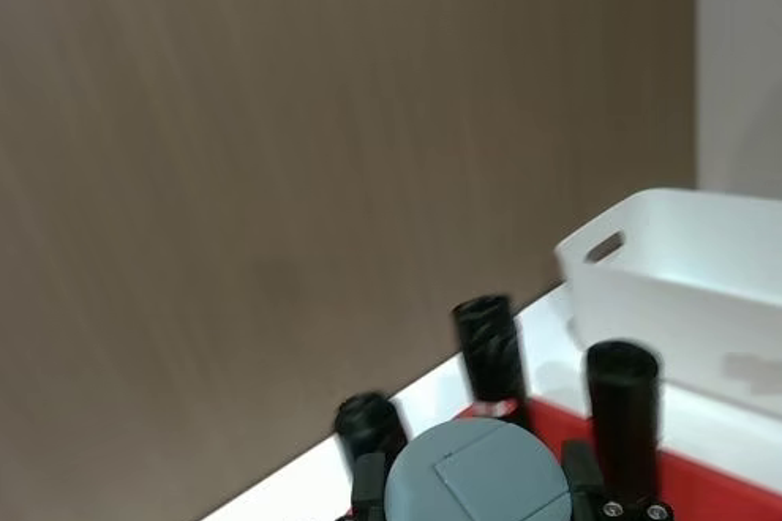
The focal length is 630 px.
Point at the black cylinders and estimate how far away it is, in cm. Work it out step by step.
Pixel: (490, 348)
Edge pixels: (466, 370), (520, 359)
Apparent size = sqrt((520 - 466)^2 + (370 - 359)^2) = 55 px
Real size: about 4.0 cm
Distance = focal length * real size / apparent size = 630 * 4.0 / 55 = 45.8 cm
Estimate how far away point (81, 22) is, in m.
0.403
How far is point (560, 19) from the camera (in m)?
0.684
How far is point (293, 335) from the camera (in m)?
0.559
